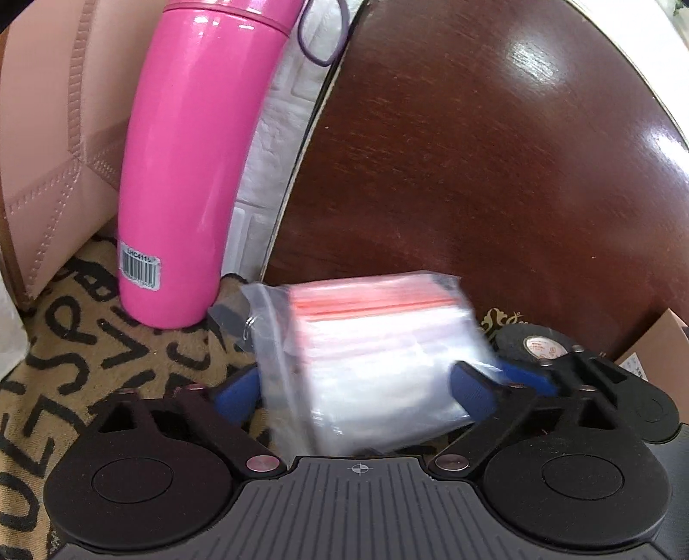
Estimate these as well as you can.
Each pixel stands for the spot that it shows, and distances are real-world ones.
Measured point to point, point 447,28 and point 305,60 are 7 centimeters apart.
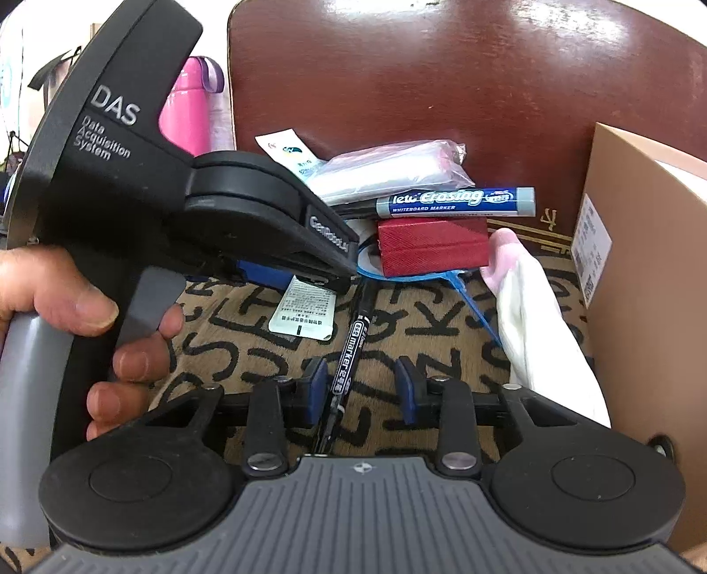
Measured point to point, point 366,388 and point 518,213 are 12 centimeters apart.
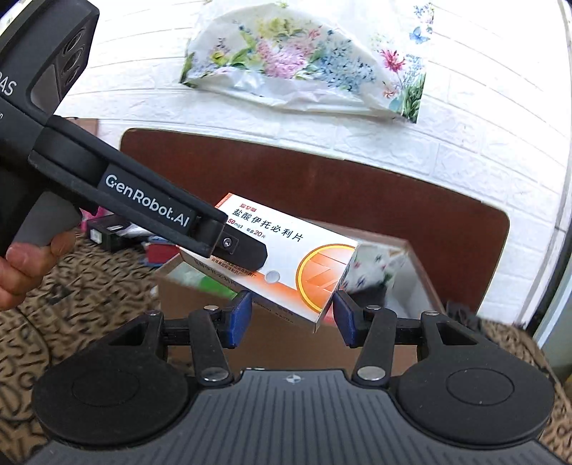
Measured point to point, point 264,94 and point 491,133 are 46 centimeters apart.
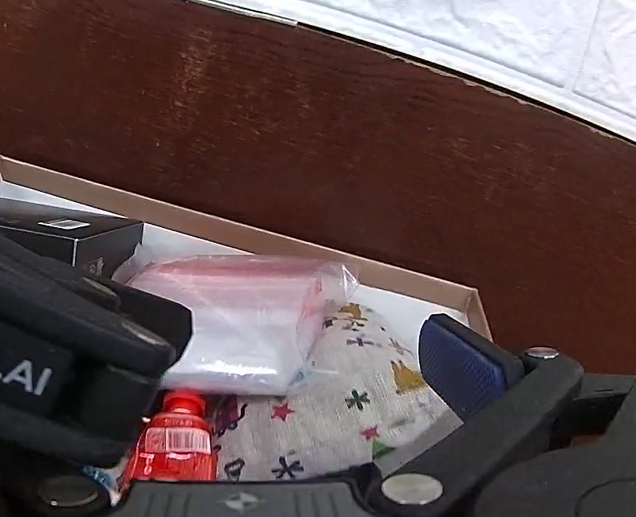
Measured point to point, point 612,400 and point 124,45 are 30 centimeters apart.
